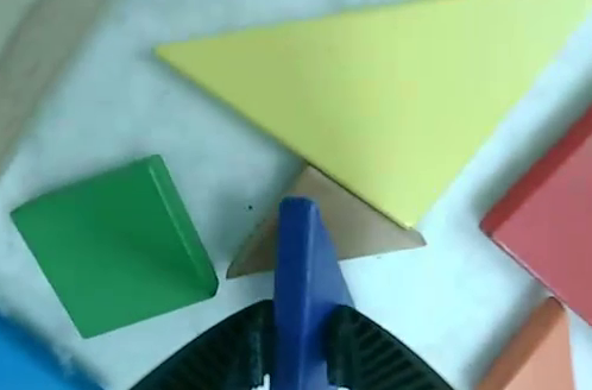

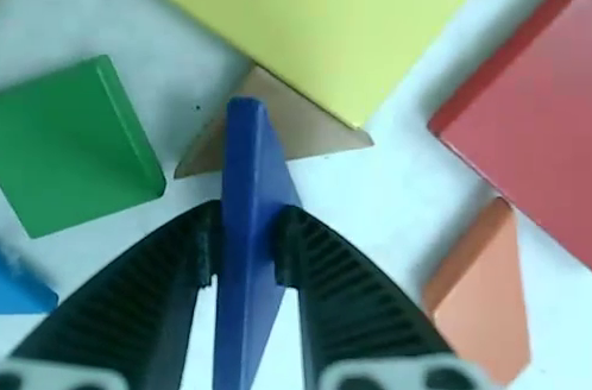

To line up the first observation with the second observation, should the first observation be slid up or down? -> Up.
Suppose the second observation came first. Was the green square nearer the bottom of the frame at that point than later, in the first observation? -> No.
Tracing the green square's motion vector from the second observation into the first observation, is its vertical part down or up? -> Down.
